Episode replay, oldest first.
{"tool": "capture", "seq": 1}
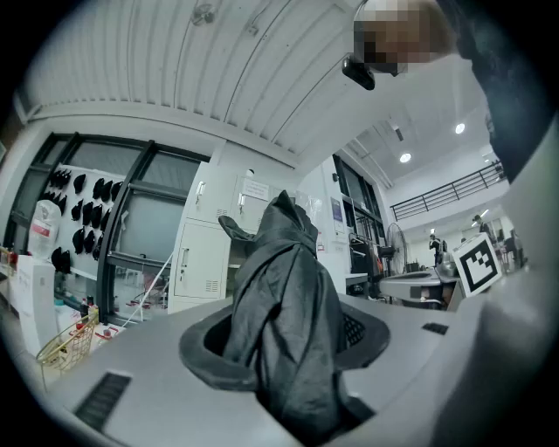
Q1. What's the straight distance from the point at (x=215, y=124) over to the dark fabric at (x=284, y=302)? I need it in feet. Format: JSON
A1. {"answer_ft": 7.0}

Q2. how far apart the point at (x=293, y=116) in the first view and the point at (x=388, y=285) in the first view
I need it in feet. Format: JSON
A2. {"answer_ft": 6.4}

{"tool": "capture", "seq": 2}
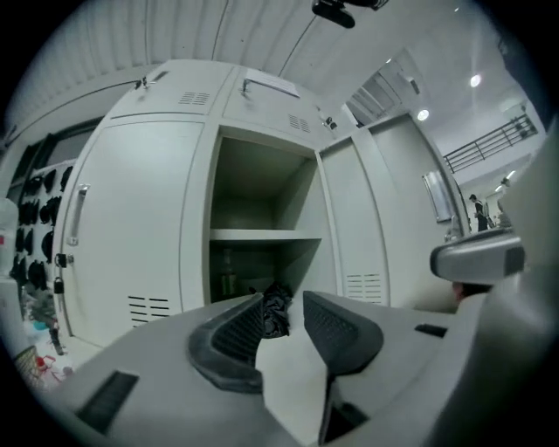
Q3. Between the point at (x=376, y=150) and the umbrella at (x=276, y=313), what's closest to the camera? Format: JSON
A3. {"answer": "point at (x=376, y=150)"}

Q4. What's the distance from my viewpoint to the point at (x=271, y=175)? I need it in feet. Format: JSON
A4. {"answer_ft": 1.4}

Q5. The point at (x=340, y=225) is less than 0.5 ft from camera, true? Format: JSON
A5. {"answer": false}

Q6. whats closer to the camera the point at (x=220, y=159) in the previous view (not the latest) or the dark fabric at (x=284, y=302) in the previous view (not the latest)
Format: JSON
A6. {"answer": "dark fabric at (x=284, y=302) in the previous view (not the latest)"}

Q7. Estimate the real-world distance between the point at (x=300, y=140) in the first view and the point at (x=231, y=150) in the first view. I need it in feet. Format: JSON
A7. {"answer_ft": 3.4}

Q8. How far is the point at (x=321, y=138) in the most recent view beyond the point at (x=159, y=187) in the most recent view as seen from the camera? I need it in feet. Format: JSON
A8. {"answer_ft": 0.7}

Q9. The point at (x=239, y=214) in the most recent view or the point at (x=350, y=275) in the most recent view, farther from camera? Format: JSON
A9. {"answer": "point at (x=239, y=214) in the most recent view"}

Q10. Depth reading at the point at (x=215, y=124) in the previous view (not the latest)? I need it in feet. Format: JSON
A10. {"answer_ft": 4.7}

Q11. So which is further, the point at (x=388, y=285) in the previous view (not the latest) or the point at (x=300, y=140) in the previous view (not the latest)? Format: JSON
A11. {"answer": "point at (x=300, y=140) in the previous view (not the latest)"}

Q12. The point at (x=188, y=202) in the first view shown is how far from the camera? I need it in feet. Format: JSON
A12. {"answer_ft": 2.3}

